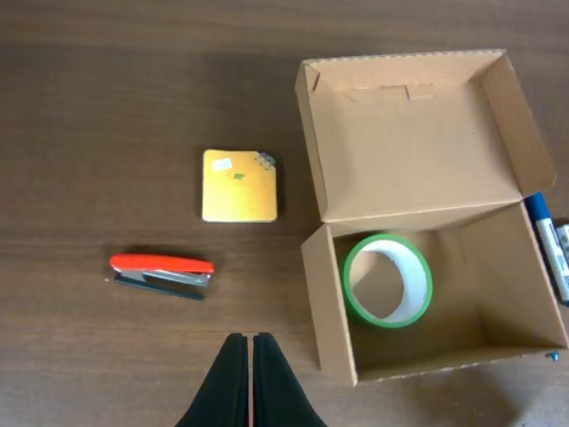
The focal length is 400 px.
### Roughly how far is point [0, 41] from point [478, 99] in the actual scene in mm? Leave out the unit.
545

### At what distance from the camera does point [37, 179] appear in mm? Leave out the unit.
413

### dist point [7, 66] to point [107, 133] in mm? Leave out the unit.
150

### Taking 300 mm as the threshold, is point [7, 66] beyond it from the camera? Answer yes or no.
Yes

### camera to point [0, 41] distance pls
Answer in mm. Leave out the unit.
449

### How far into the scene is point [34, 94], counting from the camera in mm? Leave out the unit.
438

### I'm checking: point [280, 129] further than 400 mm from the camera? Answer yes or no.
Yes

